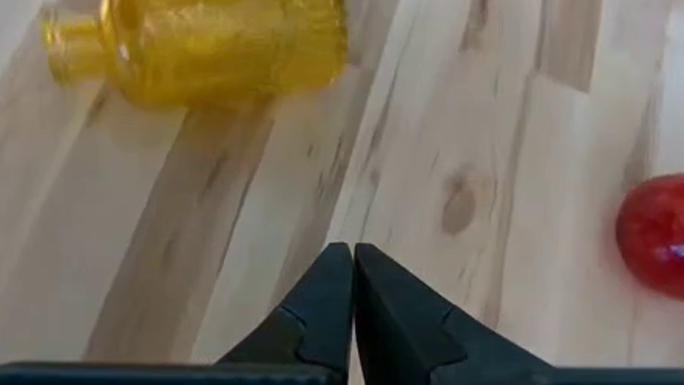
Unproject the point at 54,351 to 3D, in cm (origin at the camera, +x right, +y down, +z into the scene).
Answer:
(-12.5, 6.9, 21.0)

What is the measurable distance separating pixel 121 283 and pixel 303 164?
4.13 inches

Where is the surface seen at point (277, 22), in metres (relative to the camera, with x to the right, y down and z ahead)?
(-0.028, -0.074, 0.213)

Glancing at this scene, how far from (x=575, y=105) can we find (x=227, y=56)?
21.8 cm

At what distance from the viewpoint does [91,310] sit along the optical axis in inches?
8.57

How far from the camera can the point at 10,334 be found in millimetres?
207

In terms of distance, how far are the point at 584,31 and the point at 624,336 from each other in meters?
0.189

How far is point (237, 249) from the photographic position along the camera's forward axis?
24.1 cm

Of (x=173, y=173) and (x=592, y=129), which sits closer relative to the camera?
(x=173, y=173)

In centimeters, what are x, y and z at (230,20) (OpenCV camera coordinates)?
(-4.7, -7.3, 20.8)

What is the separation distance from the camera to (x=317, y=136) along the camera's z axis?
0.871 ft

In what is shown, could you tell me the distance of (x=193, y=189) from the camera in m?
0.242

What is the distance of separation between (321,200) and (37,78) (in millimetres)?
153

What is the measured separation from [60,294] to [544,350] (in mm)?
240

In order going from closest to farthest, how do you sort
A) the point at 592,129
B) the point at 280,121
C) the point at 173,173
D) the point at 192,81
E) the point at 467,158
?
the point at 192,81 → the point at 173,173 → the point at 280,121 → the point at 467,158 → the point at 592,129

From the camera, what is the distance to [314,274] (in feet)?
0.288

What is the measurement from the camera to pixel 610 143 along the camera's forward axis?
12.38 inches

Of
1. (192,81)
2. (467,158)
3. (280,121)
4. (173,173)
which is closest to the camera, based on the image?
(192,81)

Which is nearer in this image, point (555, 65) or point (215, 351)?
point (215, 351)

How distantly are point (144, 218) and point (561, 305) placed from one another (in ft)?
0.729

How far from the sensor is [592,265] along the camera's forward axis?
290 millimetres

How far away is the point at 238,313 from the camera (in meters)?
0.234

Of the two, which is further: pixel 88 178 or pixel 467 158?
pixel 467 158
